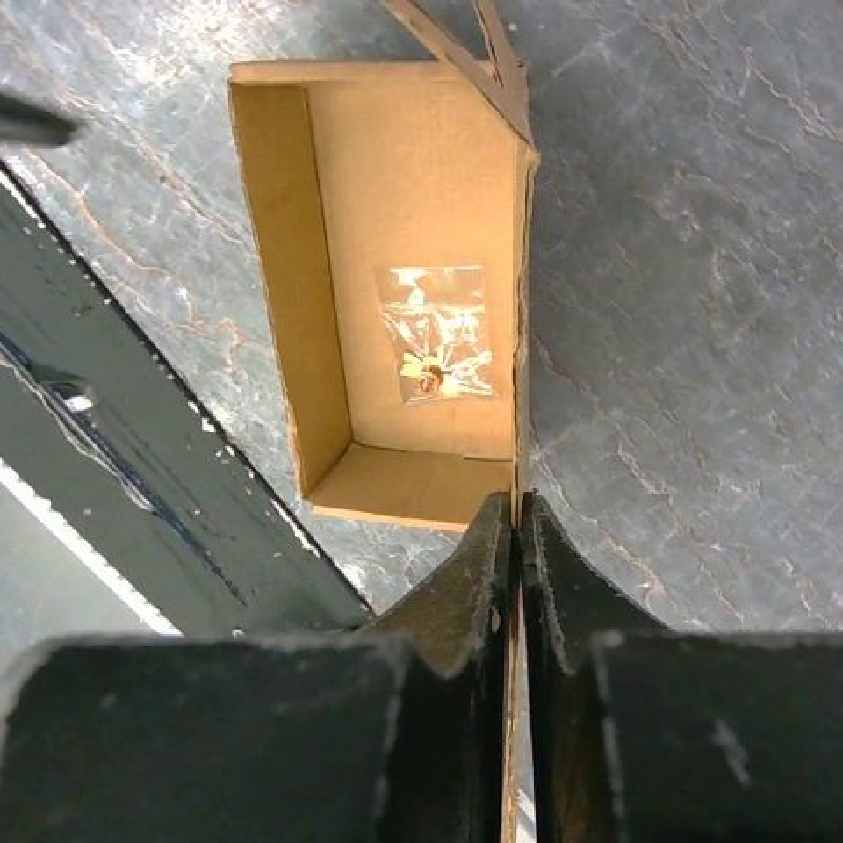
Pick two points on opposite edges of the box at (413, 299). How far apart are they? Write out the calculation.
True size ≈ 18.3 cm
Edge pixels: (372, 63), (454, 527)
Apparent size = √((454 − 372)² + (527 − 63)²) = 471 px
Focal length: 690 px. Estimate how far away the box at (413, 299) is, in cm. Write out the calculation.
Depth = focal length × true size ÷ apparent size = 690 × 18.3 ÷ 471 = 26.8 cm
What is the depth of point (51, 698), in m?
0.032
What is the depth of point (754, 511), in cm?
36.1
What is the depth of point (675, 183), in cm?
28.6
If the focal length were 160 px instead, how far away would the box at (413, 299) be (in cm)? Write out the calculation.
Depth = focal length × true size ÷ apparent size = 160 × 18.3 ÷ 471 = 6.2 cm
